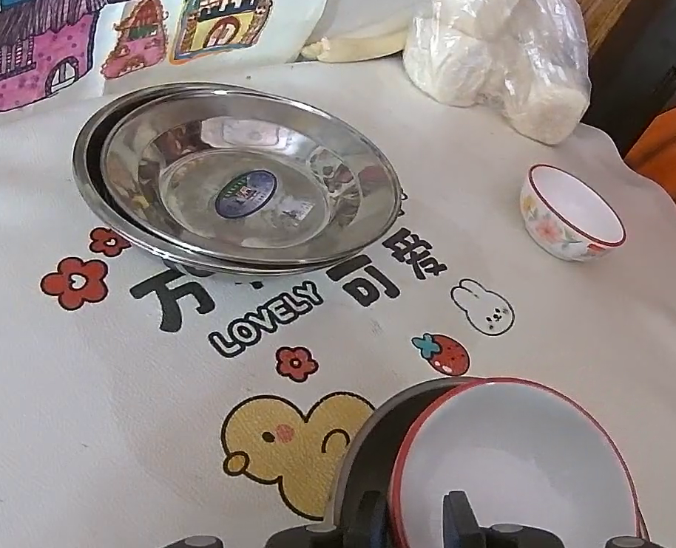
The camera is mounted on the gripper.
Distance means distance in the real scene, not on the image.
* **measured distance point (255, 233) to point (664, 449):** 0.272 meters
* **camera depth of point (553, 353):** 0.310 meters
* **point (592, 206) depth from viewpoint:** 0.407 meters
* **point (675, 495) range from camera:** 0.260 meters
